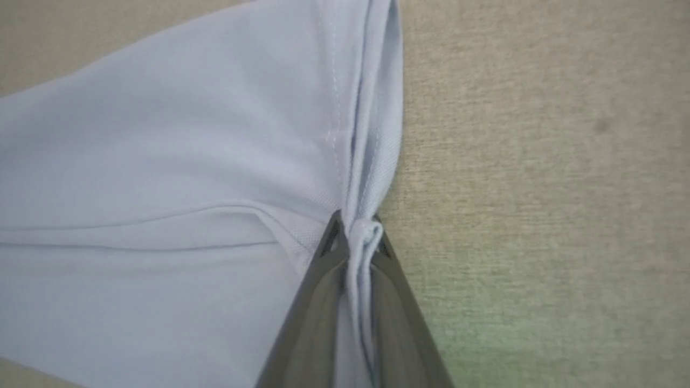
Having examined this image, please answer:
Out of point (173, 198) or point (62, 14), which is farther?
point (62, 14)

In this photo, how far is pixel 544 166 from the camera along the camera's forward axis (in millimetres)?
95

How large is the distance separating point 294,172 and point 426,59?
74 mm

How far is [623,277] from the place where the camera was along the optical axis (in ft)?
0.277

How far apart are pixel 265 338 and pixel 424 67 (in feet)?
0.428

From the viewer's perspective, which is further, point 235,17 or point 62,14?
point 62,14

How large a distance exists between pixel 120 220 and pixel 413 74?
0.156 meters

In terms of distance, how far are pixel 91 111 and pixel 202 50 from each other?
76 mm

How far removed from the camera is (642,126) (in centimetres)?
8.9

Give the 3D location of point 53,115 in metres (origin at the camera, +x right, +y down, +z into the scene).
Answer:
(-0.170, -0.046, 0.146)

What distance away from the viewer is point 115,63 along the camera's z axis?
0.136 metres

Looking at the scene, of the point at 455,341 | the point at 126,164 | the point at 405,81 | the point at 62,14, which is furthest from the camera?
the point at 62,14

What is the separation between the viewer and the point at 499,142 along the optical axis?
0.100 meters

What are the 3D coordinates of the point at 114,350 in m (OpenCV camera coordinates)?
(-0.113, 0.076, 0.124)

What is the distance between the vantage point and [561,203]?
3.65 inches

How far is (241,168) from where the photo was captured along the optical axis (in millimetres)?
118

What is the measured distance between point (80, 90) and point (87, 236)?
0.081 metres

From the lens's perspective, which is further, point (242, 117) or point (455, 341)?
point (242, 117)

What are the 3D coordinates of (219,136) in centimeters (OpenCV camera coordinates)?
(-5.9, -2.6, 12.3)

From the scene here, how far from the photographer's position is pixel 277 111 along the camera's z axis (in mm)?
121

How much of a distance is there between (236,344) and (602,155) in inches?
6.22

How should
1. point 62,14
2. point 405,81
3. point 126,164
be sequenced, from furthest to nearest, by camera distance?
point 62,14
point 126,164
point 405,81

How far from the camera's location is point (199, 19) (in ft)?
0.433
